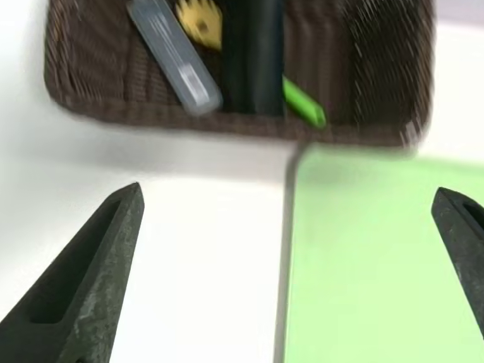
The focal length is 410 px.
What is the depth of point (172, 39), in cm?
38.5
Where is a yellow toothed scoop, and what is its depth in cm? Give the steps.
Pixel: (196, 9)
Edges: (179, 19), (222, 21)
Size in the image = sqrt((222 - 179)^2 + (21 - 19)^2) = 43 px
Real size: about 4.2 cm
Depth = focal length * real size / size in the image = 410 * 4.2 / 43 = 40.0 cm
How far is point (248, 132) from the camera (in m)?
0.31
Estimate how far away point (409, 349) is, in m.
0.39
